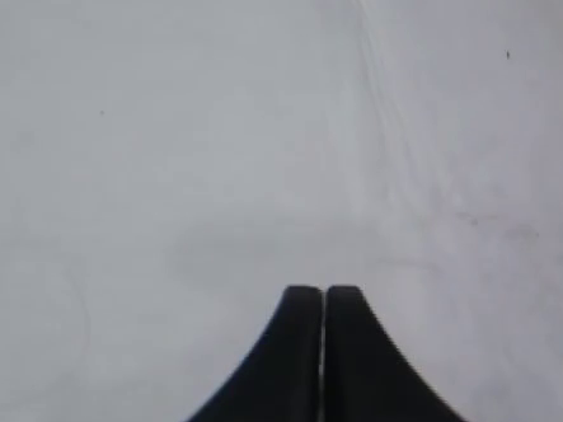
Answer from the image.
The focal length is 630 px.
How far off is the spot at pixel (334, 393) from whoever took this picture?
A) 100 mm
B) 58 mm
A
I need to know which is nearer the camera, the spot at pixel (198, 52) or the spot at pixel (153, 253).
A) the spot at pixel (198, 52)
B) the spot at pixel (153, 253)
B
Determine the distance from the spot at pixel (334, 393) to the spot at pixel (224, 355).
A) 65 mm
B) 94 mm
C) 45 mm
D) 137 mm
D
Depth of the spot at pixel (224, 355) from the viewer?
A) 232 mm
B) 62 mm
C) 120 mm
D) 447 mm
A
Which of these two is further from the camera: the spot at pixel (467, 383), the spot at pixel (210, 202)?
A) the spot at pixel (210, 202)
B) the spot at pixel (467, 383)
A
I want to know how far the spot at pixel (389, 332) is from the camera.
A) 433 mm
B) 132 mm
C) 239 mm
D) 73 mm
C
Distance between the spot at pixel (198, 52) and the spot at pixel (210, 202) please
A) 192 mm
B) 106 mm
B
